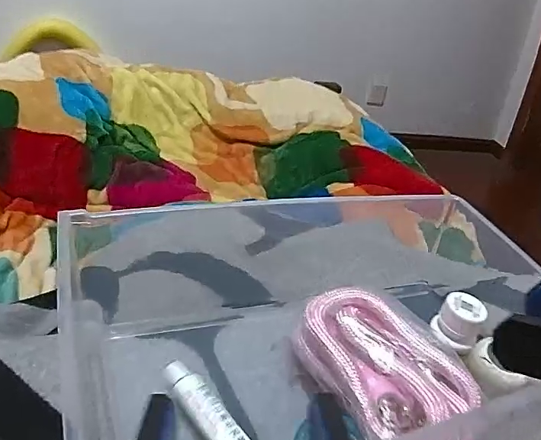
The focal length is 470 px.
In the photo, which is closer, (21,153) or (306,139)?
(21,153)

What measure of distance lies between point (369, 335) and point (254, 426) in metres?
0.079

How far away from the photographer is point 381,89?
1.993 meters

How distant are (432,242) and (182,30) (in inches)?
57.59

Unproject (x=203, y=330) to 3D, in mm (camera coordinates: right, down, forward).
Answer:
(-39, 63, 263)

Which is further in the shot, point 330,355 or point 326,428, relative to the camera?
point 330,355

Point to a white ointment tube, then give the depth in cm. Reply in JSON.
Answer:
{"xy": [217, 419], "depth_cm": 19.1}

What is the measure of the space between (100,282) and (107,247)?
22mm

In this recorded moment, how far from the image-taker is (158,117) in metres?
0.743

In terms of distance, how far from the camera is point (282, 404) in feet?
0.738

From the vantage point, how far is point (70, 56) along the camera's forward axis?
697 millimetres

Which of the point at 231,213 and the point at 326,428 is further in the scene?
the point at 231,213

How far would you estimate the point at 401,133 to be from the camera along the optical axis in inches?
86.05

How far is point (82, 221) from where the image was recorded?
0.215m

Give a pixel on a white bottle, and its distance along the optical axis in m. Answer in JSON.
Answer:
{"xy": [455, 320], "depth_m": 0.230}

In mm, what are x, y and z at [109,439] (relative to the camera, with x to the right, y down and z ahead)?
(-74, 100, 190)

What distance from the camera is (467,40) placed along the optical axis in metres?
1.982

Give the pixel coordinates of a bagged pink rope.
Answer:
[387, 370]

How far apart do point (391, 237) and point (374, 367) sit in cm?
10.1

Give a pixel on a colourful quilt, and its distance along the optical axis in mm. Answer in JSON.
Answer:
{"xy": [91, 154], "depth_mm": 630}

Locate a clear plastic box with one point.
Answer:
[85,285]

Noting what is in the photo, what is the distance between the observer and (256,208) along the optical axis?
25.0 centimetres
